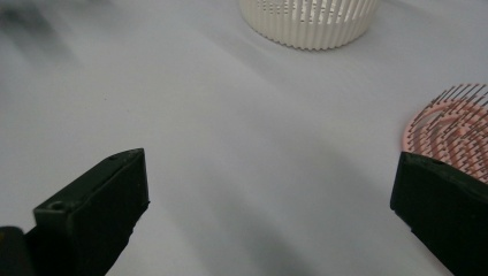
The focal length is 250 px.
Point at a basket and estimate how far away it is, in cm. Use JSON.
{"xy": [311, 23], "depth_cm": 22.0}
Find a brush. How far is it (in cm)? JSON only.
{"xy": [449, 117], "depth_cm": 17.9}
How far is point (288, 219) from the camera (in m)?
0.162
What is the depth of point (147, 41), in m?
0.279
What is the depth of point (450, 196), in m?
0.068
